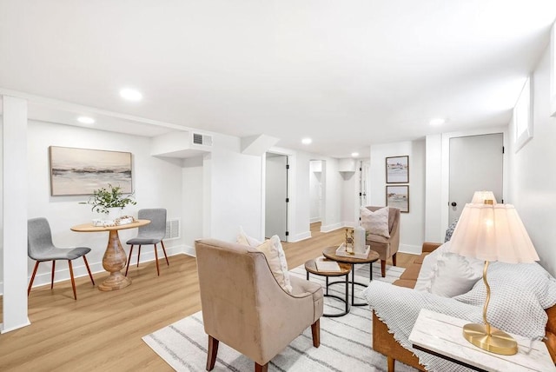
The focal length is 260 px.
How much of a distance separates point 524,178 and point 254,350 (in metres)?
2.77

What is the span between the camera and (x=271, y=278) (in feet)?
5.14

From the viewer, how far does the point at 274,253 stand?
1.75 meters

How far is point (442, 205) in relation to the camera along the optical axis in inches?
171

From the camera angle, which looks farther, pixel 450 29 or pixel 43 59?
pixel 43 59

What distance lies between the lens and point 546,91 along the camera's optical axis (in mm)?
1656

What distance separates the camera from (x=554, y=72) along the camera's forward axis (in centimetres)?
144

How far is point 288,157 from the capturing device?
603 cm

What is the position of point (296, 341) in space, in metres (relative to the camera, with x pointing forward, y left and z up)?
(2.12, -0.16, -1.29)

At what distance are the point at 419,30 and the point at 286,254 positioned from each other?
415cm

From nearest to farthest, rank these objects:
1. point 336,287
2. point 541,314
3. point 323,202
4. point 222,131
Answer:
point 541,314 < point 336,287 < point 222,131 < point 323,202

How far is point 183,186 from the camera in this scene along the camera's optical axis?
4.91 meters

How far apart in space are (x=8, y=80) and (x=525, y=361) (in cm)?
386

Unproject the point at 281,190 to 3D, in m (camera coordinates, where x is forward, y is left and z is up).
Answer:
(6.12, -0.09, -0.11)

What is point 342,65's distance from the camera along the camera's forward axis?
1.90 m

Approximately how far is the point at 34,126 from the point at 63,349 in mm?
2841

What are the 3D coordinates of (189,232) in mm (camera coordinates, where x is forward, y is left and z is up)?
(4812, 1663, -877)

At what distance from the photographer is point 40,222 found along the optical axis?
3.11 meters

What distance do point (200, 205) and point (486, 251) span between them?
4159mm

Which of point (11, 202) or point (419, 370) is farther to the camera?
point (11, 202)

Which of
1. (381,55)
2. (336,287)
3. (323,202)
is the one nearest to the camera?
(381,55)

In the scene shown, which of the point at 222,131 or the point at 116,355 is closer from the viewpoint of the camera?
the point at 116,355

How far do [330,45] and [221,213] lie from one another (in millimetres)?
3289
